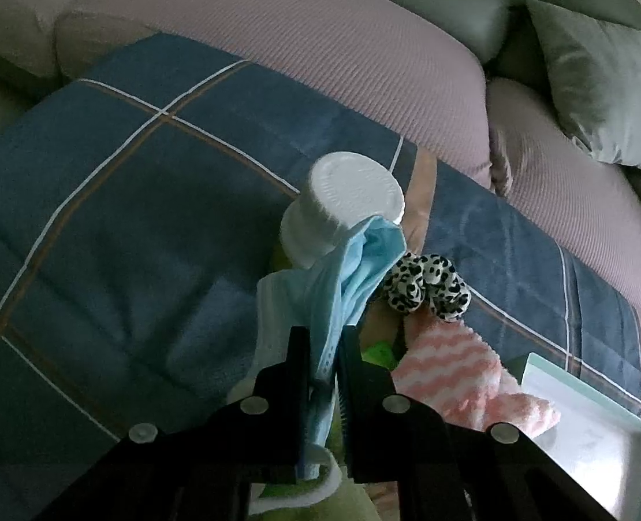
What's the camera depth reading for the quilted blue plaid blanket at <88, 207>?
204 mm.
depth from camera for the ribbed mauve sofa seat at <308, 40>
423 mm.
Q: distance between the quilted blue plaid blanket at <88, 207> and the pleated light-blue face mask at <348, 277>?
192 mm.
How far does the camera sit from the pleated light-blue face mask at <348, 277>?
120 mm.
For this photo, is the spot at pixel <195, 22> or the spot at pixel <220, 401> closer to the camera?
The spot at pixel <220, 401>.
